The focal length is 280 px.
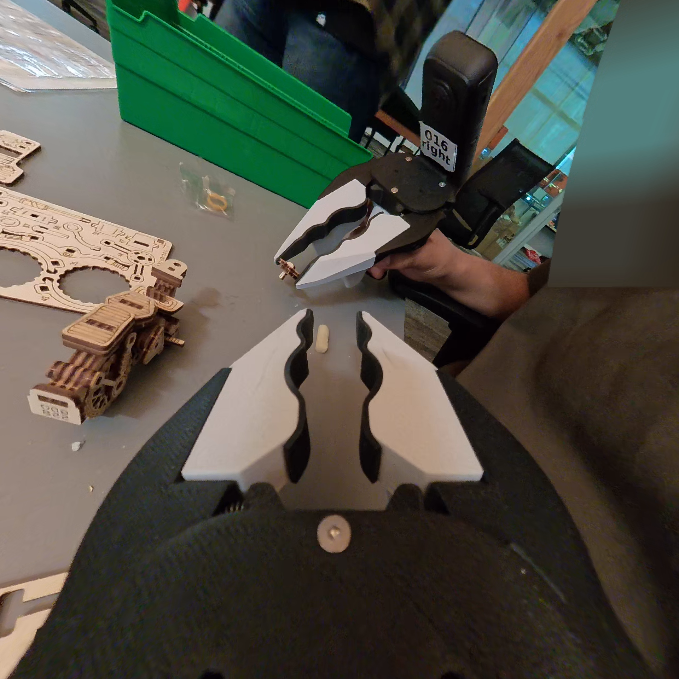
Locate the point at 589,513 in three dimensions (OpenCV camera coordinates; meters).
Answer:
(0.153, 0.106, 0.174)

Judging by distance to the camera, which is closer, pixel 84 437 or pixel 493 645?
pixel 493 645

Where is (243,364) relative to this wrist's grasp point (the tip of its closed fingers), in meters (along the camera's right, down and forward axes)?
(-0.032, 0.023, -0.057)

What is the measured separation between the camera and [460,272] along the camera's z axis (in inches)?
13.24

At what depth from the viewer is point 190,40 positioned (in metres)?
0.266

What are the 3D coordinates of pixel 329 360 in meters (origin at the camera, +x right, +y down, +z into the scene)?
(-0.008, 0.017, 0.235)

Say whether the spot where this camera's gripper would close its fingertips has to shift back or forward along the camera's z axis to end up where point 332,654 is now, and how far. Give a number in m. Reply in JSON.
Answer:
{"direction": "back", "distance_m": 0.114}

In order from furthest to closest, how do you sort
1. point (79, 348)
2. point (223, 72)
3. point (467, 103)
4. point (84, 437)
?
point (223, 72)
point (467, 103)
point (84, 437)
point (79, 348)

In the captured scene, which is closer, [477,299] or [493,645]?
[493,645]

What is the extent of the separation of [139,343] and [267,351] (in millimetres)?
78

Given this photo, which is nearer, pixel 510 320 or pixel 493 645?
pixel 493 645

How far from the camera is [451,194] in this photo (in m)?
0.240

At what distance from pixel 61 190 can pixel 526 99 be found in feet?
19.917

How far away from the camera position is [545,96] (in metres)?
4.175

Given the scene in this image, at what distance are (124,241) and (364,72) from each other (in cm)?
69.1

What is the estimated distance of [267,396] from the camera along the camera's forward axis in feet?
0.273

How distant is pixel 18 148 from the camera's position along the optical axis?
21.2 cm

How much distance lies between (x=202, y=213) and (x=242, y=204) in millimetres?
62

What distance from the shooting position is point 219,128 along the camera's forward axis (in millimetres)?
325

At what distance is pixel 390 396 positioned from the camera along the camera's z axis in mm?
84

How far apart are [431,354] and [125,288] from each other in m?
1.615

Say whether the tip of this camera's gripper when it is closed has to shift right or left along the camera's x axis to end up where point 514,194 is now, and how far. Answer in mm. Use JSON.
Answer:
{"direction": "right", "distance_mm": 1096}

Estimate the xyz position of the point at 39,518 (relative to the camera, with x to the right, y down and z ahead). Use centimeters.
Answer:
(-11.2, 6.7, 10.6)

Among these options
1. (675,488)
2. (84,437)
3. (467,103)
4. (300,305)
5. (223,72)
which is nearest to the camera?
(84,437)

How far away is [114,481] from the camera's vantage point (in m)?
0.123

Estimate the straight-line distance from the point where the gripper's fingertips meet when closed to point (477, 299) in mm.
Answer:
286

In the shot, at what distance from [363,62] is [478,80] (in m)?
0.619
